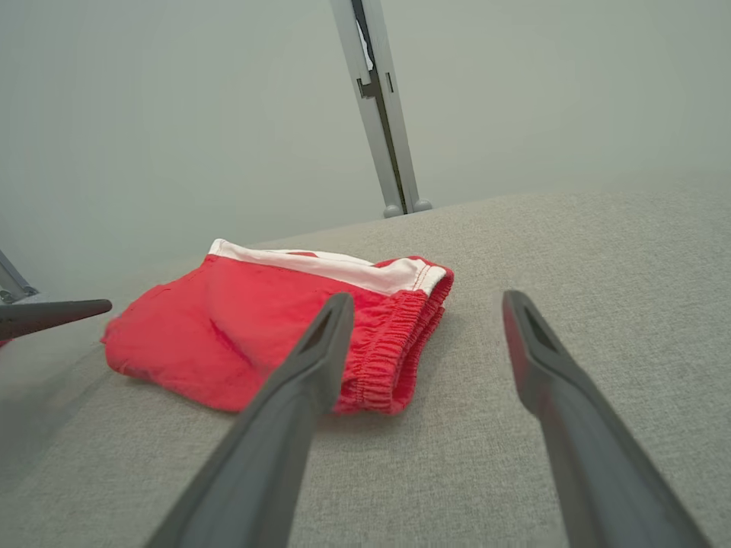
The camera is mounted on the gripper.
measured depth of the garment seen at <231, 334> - 256 millimetres
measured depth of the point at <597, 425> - 62 millimetres
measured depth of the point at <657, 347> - 203 millimetres
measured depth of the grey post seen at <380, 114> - 763 millimetres
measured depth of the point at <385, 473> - 196 millimetres
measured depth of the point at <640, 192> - 364 millimetres
